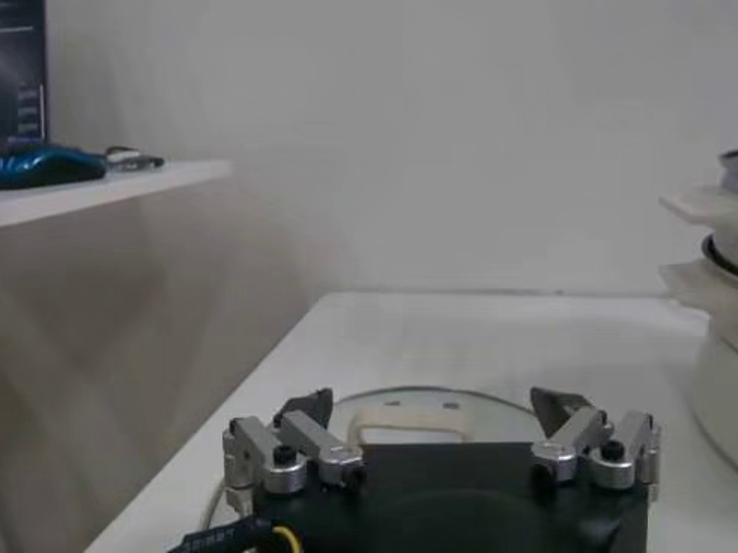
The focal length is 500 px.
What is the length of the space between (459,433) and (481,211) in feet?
1.455

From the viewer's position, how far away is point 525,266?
70.4 centimetres

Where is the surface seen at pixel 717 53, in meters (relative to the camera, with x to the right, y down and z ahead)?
(0.425, -0.272, 0.566)

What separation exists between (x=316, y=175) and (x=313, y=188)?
0.021m

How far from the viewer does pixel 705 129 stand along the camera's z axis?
23.37 inches

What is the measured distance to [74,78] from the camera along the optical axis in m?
0.789

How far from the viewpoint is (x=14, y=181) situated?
0.440 meters

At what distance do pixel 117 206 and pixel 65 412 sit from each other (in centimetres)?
47.0

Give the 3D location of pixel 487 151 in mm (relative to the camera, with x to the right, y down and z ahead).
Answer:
(164, -172, 669)

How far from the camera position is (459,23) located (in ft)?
2.061

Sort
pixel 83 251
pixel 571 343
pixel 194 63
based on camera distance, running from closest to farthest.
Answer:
pixel 571 343 → pixel 194 63 → pixel 83 251

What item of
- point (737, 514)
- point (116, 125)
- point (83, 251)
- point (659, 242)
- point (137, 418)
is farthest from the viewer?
point (137, 418)

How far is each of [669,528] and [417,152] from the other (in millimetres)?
532

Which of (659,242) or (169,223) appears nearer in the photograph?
(659,242)

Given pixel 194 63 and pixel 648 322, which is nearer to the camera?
pixel 648 322

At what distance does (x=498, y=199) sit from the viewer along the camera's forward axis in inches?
26.99

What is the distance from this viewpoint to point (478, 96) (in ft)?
2.134

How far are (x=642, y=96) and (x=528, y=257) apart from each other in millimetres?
253

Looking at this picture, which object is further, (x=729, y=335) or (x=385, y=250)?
(x=385, y=250)

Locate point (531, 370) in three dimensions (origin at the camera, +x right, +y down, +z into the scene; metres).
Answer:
(0.172, 0.099, 0.507)

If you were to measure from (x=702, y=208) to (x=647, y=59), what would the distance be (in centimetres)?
37.9

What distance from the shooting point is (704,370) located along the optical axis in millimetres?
373

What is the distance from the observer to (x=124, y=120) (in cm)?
79.1
